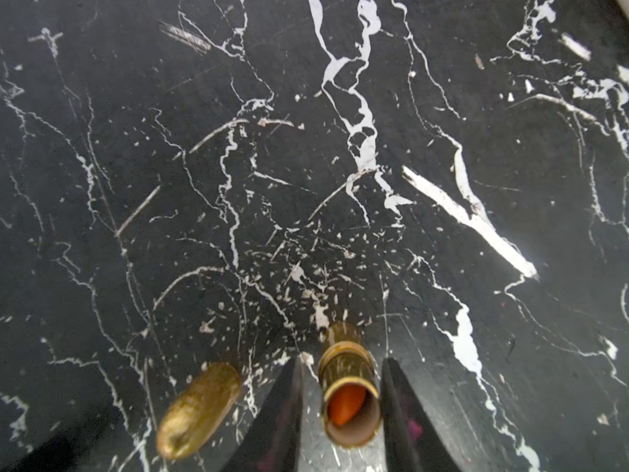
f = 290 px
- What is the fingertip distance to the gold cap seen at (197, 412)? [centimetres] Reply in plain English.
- The straight-line distance between the gripper tips and the gold cap seen at (197, 412) is 5 cm.
